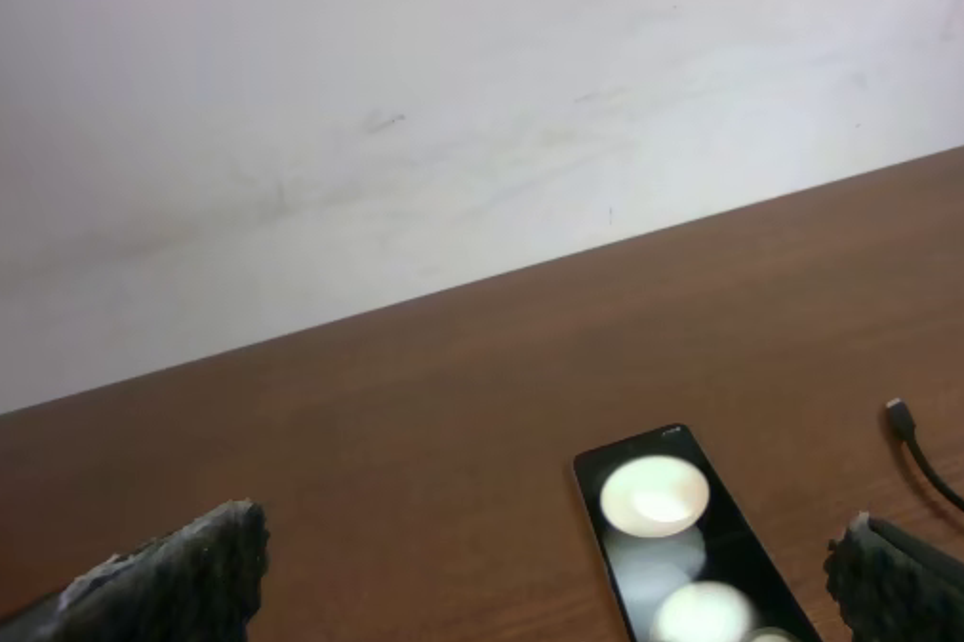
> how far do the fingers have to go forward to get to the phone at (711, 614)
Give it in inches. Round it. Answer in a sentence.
Counting only the direction the gripper points, the phone at (711, 614) is ahead of the jaw tips by 4 in.
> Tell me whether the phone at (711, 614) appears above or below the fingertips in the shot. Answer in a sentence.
The phone at (711, 614) appears below the fingertips in the shot.
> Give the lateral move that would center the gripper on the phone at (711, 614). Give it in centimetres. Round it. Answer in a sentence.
To line the gripper up with the phone at (711, 614), it needs to move 6 cm to the right.
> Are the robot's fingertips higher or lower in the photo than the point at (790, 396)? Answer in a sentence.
In the photo, the robot's fingertips appear lower than the point at (790, 396).
